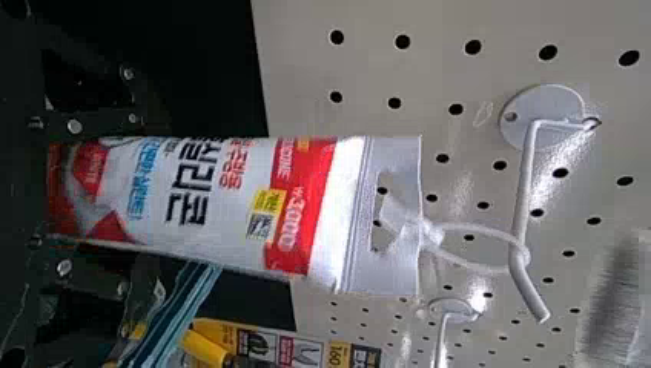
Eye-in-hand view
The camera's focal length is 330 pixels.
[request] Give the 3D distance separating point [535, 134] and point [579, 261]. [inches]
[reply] 4.4 inches
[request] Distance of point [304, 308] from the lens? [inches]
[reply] 12.7 inches
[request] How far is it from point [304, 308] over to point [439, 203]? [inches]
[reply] 7.5 inches
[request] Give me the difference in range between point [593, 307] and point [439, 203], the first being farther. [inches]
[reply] 1.2 inches
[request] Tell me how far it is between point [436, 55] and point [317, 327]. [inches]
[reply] 11.5 inches
